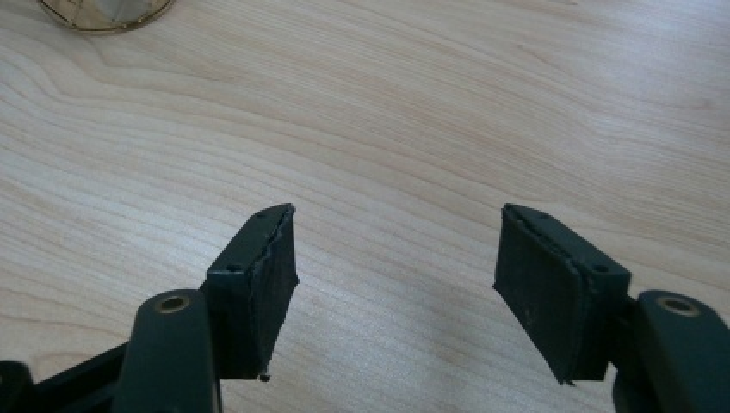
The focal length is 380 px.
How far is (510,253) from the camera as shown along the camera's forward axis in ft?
0.31

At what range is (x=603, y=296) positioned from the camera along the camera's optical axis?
2.63 inches

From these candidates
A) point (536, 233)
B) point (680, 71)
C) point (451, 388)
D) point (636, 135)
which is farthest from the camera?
point (680, 71)

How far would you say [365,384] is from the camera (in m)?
0.12

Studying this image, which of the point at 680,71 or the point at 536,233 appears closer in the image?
the point at 536,233

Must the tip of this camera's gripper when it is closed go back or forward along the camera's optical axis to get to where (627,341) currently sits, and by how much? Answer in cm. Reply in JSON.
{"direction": "back", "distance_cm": 4.7}

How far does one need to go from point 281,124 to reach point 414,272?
90 mm

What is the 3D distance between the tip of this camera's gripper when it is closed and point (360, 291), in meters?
0.03

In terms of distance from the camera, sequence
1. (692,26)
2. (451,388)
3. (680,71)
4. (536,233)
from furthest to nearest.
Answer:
(692,26) > (680,71) > (451,388) > (536,233)

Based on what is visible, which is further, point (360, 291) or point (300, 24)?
point (300, 24)

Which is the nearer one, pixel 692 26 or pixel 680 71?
pixel 680 71

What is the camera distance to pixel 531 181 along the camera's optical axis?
0.521 feet

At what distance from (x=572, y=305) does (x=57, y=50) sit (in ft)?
0.83

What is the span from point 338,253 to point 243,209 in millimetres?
42

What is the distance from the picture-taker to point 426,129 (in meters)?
0.17

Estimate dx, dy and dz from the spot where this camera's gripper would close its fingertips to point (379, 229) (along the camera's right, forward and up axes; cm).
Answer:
(-0.3, 3.3, -0.3)

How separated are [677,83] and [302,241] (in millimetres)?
209

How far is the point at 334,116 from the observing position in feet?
0.57

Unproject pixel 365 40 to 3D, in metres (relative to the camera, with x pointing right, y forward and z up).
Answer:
(0.001, 0.204, 0.091)

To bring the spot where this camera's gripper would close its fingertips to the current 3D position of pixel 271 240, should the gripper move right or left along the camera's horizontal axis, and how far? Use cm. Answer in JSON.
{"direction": "left", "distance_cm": 2.9}

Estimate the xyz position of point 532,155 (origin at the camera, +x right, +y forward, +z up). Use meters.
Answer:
(0.075, 0.166, 0.023)

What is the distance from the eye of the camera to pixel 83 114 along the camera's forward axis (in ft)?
0.56

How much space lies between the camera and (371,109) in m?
0.18

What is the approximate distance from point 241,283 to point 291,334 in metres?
0.06

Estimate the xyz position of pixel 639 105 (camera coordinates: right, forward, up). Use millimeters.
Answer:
(137, 185, 50)

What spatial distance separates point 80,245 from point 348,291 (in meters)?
0.10

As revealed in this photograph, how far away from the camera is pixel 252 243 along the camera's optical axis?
0.256 ft
